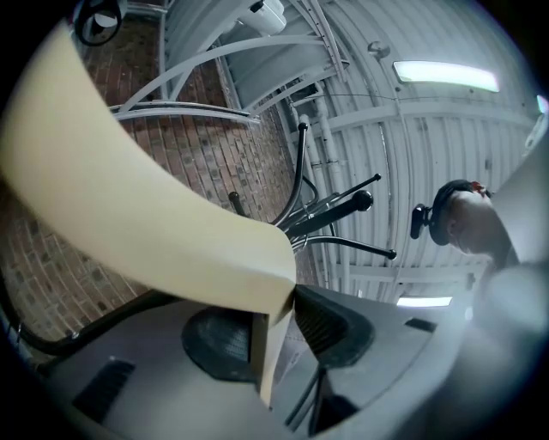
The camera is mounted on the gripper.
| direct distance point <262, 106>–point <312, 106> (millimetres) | 822 |
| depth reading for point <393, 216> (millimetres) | 1267 |
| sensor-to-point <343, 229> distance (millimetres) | 1292 |
